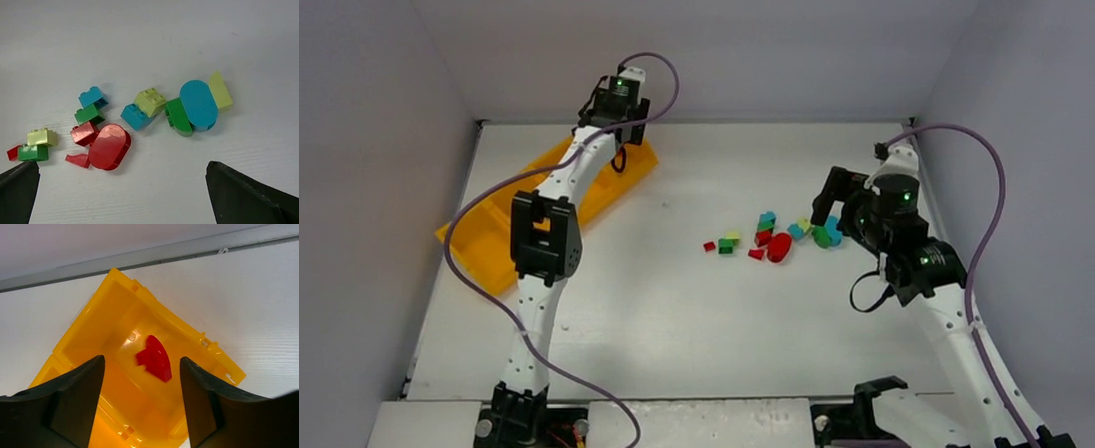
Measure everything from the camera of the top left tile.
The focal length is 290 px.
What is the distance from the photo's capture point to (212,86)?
366 mm

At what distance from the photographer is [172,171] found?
37.6cm

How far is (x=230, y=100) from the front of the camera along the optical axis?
14.10 inches

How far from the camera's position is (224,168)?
0.428 feet

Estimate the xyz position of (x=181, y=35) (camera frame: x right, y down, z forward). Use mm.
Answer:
(45, -110, 425)

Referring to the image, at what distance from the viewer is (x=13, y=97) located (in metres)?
0.441

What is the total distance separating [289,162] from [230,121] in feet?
0.276

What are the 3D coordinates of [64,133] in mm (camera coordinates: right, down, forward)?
(-127, 31, 412)

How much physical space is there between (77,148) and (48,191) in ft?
0.248

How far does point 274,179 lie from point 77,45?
339 millimetres

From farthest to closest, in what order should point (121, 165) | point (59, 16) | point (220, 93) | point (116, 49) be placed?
point (59, 16)
point (116, 49)
point (121, 165)
point (220, 93)

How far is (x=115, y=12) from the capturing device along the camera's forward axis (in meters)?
0.452

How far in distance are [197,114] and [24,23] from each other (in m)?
0.334

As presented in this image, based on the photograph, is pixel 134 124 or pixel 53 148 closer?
pixel 134 124

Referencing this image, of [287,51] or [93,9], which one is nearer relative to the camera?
[287,51]

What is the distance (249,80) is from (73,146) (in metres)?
0.260

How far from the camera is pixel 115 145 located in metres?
0.363

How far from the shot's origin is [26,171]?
5.07 inches

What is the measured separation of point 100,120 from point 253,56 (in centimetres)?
22.6

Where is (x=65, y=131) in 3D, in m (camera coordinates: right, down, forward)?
(-0.124, 0.029, 0.412)

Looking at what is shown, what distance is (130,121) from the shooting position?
0.373 m

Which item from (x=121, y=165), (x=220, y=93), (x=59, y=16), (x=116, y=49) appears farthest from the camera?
(x=59, y=16)

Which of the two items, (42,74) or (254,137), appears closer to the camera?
(254,137)
